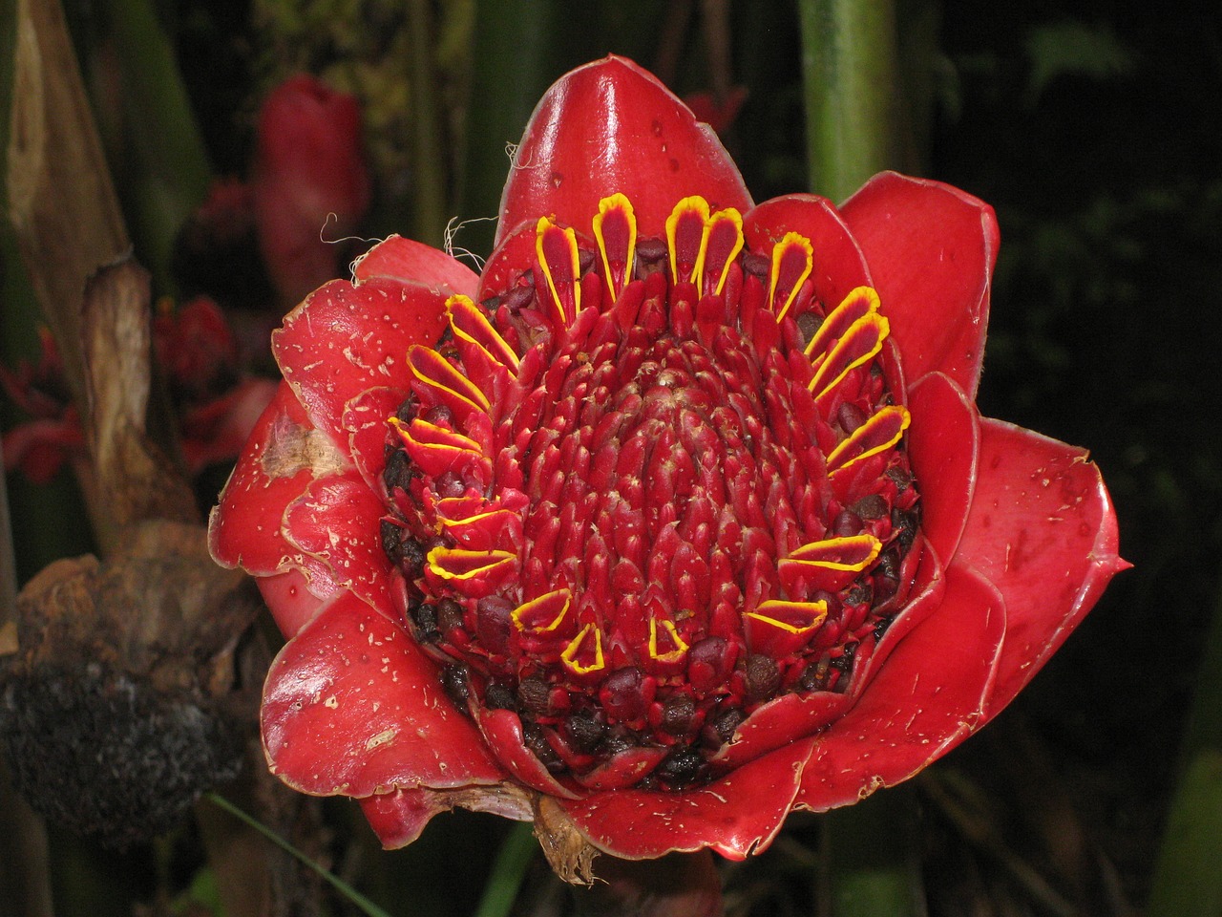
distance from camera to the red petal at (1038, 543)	285 millimetres.
